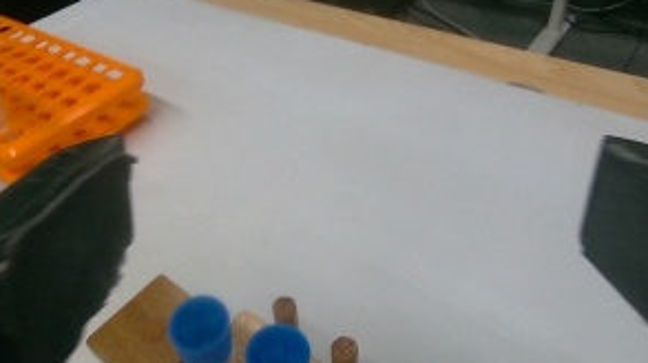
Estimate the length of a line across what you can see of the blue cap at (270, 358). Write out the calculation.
Real size ~ 1.5 cm
Edge pixels: (246, 358), (308, 358)
Apparent size = 308 - 246 = 62 px
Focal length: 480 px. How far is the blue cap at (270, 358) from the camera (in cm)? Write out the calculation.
Depth = focal length * real size / apparent size = 480 * 1.5 / 62 = 11.6 cm
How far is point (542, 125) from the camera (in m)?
0.371
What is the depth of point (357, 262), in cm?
28.8
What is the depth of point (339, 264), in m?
0.288
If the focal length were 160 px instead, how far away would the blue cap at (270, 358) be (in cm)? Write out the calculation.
Depth = focal length * real size / apparent size = 160 * 1.5 / 62 = 3.9 cm
